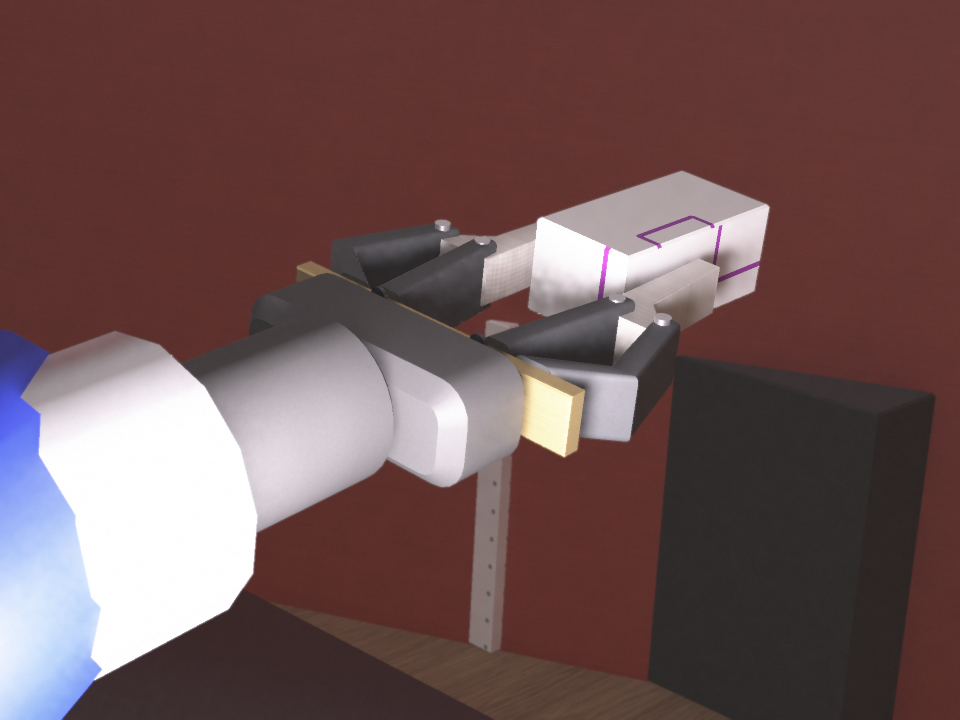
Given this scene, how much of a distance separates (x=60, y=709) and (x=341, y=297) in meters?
0.14

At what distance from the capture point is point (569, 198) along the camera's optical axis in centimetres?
278.3

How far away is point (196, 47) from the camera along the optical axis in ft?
9.67

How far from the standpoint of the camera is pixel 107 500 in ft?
1.09

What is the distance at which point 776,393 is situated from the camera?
8.728 feet

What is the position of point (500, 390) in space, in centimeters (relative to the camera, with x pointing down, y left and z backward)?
(0.7, -0.5, -40.7)

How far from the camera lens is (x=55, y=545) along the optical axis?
316 millimetres

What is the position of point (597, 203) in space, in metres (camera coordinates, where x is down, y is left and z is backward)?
(-0.046, -0.034, -0.504)

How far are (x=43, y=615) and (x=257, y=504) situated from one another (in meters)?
0.07

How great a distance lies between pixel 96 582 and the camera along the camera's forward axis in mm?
329

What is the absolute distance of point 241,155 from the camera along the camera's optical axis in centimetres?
297.0

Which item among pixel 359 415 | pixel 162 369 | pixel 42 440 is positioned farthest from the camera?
pixel 359 415

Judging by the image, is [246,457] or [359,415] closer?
[246,457]

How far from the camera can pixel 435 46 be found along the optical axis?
2796 mm

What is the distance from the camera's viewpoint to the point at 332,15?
284.4 cm

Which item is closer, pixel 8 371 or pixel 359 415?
pixel 8 371

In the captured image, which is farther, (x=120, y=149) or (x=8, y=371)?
(x=120, y=149)

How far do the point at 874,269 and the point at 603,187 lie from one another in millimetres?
447

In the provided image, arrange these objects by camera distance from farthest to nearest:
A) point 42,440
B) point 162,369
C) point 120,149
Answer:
point 120,149
point 162,369
point 42,440

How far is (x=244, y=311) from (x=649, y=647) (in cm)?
92.0

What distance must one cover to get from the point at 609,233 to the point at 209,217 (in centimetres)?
259.8

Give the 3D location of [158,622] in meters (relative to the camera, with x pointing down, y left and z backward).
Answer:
(0.053, 0.065, -0.347)

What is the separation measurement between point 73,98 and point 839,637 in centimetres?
161.2
